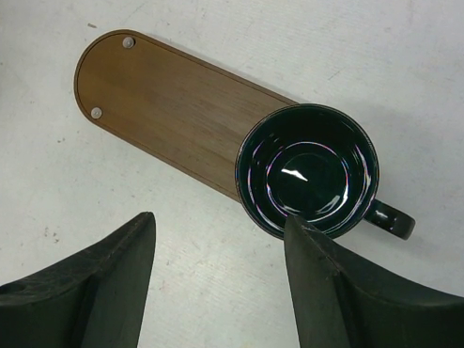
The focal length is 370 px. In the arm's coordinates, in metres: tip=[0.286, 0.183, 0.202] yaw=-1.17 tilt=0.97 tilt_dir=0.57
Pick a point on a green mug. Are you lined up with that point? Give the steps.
Green mug: pixel (307, 166)
Going straight down, the gripper lands at: (254, 217)
Gap right in the picture ≈ 0.031 m
Gap up in the picture ≈ 0.041 m
Picture right, in the arm's axes = (cos(yaw), sin(yaw)) = (cos(-1.17), sin(-1.17)) = (0.390, -0.921)
Picture up, in the arm's axes = (-sin(yaw), cos(yaw)) = (0.921, 0.390)
Move = gap right · picture right + gap up · picture up = 0.031 · (0.390, -0.921) + 0.041 · (0.921, 0.390) = (0.050, -0.013) m
Target = tip + move = (0.286, 0.183) + (0.050, -0.013) = (0.336, 0.170) m
Distance to move = √(0.050² + (-0.013)²) = 0.052 m
Lined up (within 0.02 m)? 0.052 ≥ 0.02, so no
